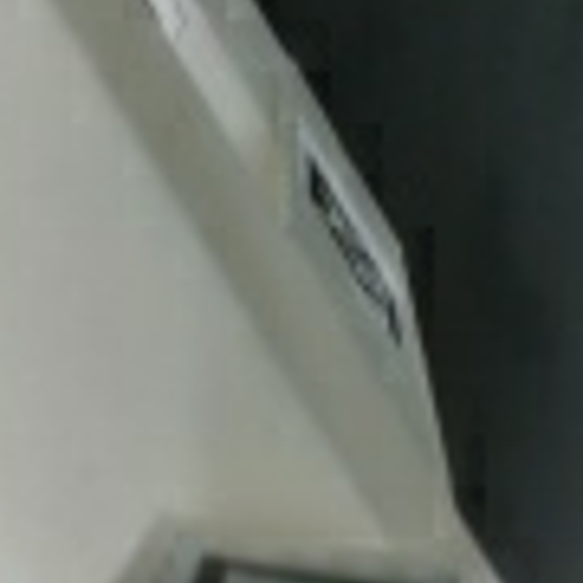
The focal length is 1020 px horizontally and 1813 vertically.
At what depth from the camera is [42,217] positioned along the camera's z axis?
10.7cm

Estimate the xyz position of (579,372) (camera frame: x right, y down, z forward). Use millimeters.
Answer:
(56, 9, 201)

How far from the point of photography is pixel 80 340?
0.356ft

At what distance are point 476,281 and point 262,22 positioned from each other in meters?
0.050

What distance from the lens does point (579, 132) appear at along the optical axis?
0.635 ft

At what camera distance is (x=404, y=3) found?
7.45 inches

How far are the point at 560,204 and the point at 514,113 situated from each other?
0.52 inches

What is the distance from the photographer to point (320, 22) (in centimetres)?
19.0

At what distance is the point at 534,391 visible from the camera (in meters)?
0.202

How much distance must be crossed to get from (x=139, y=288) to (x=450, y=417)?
10.7 cm

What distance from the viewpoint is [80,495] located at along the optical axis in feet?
0.362

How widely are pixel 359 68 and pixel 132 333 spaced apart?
3.60 inches

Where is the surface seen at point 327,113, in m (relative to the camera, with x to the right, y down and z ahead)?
(0.007, -0.019, 0.193)

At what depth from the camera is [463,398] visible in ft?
0.662

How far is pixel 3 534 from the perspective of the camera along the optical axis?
11.1cm

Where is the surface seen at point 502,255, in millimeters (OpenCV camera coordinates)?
(40, -4, 197)

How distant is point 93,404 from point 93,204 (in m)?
0.012
